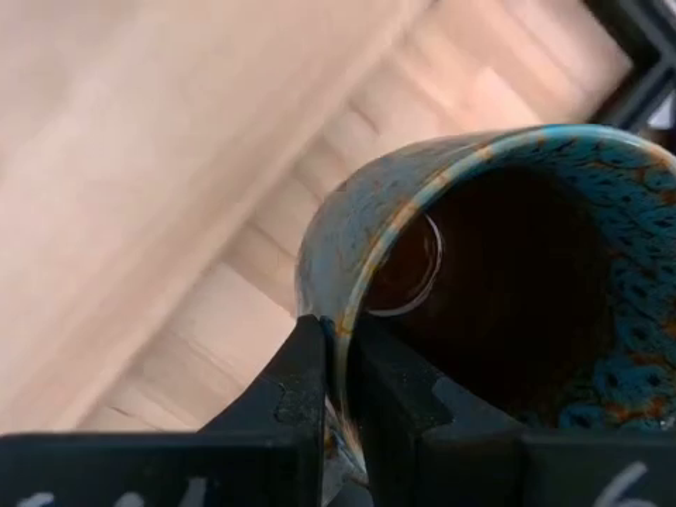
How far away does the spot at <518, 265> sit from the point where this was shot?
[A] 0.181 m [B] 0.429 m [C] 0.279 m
A
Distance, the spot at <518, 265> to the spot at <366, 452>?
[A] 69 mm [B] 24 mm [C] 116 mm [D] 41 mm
C
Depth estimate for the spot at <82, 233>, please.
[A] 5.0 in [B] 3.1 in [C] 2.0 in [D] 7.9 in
D
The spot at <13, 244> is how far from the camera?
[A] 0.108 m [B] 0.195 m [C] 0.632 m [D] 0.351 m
B
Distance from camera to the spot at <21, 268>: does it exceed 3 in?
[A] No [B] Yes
B
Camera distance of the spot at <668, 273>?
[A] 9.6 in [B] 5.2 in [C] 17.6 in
B
